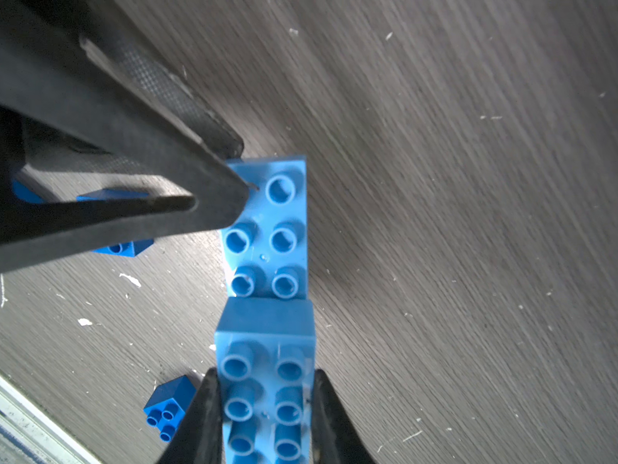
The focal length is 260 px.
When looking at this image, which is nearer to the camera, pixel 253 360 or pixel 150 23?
pixel 253 360

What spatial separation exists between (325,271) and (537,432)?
0.17m

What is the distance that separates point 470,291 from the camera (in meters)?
0.16

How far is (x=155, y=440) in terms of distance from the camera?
21.5 cm

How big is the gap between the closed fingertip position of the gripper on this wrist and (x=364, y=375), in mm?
105

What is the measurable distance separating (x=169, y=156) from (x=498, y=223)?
157 millimetres

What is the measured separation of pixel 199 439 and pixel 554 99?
182 millimetres

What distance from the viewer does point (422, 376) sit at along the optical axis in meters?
0.18

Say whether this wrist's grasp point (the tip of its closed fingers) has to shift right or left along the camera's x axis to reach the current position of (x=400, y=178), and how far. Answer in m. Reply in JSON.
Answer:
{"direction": "right", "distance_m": 0.056}

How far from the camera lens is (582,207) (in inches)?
5.61

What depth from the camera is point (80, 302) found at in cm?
17.3

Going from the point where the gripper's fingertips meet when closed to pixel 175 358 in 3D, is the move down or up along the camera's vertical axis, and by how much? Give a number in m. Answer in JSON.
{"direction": "down", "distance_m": 0.037}

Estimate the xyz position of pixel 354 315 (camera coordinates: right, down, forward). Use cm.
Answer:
(2.7, 4.8, 16.6)

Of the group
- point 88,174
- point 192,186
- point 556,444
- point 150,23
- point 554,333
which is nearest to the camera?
point 192,186

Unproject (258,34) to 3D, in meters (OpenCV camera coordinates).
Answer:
(-0.025, -0.086, 0.121)

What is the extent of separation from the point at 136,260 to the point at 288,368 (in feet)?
0.45

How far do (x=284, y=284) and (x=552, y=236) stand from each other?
14.4 cm

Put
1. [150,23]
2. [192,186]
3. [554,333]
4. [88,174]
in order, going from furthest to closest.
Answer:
[554,333], [88,174], [150,23], [192,186]

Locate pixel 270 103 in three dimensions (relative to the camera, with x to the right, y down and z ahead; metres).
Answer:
(-0.020, -0.060, 0.130)

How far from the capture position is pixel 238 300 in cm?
8.7

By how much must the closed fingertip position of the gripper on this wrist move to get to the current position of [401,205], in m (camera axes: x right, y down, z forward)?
(0.058, -0.064, 0.050)

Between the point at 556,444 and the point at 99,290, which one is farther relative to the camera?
the point at 556,444

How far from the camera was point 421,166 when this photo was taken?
138 mm

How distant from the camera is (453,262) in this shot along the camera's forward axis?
15.3 cm

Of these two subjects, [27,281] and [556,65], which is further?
[27,281]

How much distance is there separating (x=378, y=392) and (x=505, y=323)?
87mm

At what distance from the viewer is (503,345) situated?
0.17m
